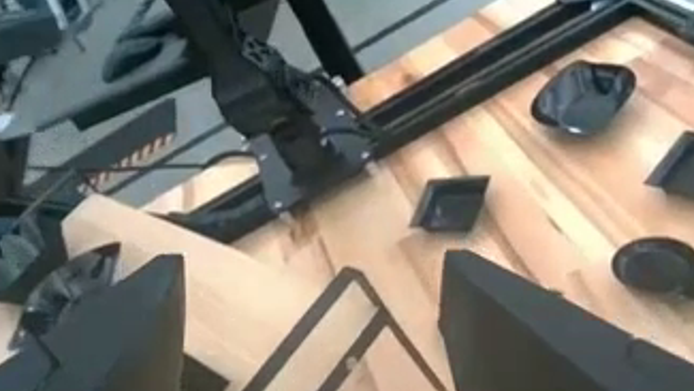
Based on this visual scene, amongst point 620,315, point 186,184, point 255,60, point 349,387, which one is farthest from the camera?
point 186,184

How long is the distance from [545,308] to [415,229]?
56.8cm

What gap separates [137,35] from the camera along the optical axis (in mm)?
1188

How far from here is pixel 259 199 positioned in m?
0.77

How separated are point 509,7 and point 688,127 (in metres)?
0.33

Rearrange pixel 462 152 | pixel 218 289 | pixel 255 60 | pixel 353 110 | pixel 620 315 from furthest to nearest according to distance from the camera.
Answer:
pixel 353 110
pixel 462 152
pixel 255 60
pixel 620 315
pixel 218 289

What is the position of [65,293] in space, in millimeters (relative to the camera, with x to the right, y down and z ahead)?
(-215, 75, 508)

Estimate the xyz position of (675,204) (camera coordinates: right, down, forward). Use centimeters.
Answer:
(24.1, 0.5, 55.0)

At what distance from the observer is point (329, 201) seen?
0.74 meters

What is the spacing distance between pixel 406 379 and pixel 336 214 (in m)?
0.23

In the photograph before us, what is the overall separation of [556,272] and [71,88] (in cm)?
97.3

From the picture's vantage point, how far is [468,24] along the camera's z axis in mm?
887

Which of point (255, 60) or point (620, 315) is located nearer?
point (620, 315)

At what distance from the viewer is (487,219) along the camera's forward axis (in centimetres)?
62.3

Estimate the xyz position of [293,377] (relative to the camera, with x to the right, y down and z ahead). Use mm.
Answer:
(-28, 91, 354)

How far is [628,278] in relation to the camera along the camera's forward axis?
51.4 centimetres

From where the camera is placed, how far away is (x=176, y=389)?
9.7 centimetres

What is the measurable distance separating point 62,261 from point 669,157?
0.50 metres

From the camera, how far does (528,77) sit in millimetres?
742

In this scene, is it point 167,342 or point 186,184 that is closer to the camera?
point 167,342

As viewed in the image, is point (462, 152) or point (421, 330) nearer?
point (421, 330)

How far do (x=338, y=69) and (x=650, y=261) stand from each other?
1.21 meters

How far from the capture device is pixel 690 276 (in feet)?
1.61
